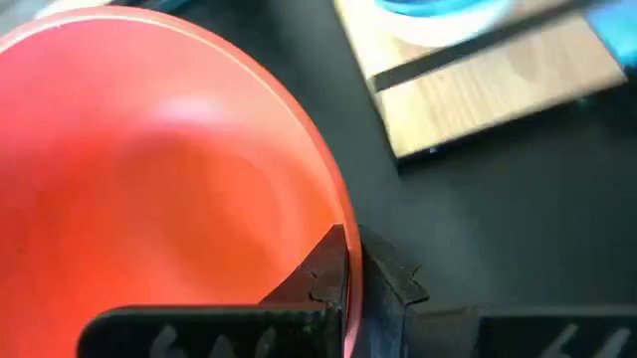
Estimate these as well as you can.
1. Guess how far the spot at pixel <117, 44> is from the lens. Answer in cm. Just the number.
10.5
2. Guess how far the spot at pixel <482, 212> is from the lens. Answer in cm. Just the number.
30.6
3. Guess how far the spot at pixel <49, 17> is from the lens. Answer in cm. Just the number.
9.9
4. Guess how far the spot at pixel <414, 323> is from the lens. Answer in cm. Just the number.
5.4
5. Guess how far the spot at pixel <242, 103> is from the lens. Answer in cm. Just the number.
11.6
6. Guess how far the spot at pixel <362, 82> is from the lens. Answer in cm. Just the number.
38.2
